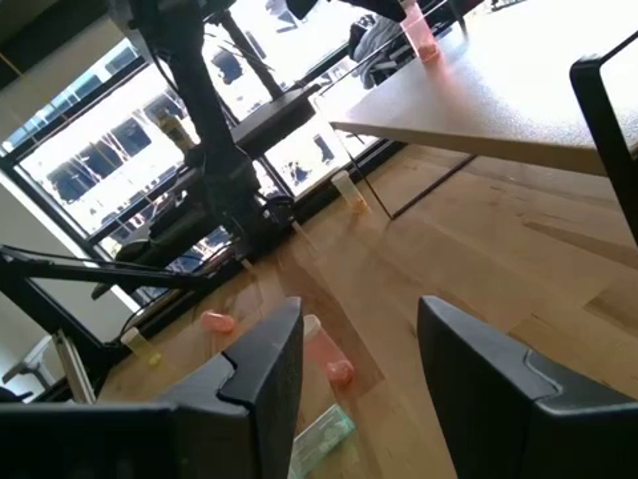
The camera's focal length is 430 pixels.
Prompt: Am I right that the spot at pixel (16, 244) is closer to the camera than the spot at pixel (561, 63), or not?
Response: No.

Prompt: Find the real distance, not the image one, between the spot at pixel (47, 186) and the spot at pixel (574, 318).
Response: 379.7 cm.

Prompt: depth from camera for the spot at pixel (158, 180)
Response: 354.6 cm.

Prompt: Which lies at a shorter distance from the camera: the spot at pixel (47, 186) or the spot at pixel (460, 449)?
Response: The spot at pixel (460, 449).

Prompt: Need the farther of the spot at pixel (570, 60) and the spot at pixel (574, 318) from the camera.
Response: The spot at pixel (574, 318).

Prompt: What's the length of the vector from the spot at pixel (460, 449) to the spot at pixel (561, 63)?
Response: 22.0 cm.

